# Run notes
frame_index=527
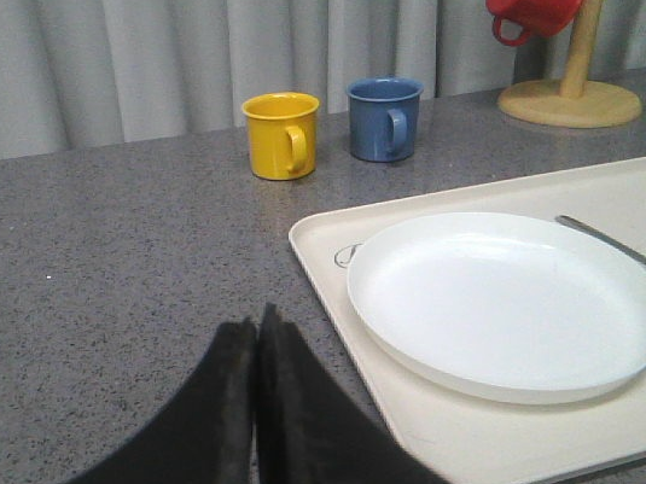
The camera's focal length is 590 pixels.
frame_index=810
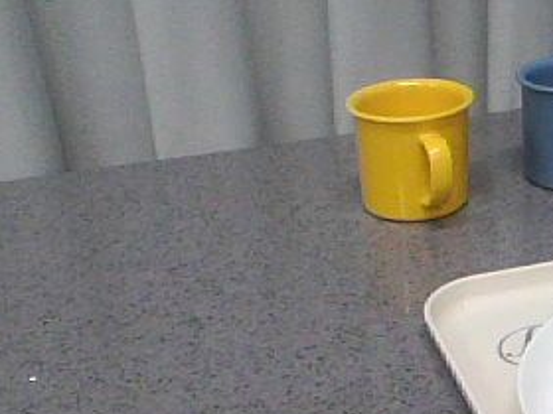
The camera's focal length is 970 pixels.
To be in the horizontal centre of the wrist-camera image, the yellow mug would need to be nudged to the left.
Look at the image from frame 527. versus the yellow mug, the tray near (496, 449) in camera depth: closer
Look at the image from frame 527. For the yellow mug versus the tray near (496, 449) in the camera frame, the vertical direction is up.
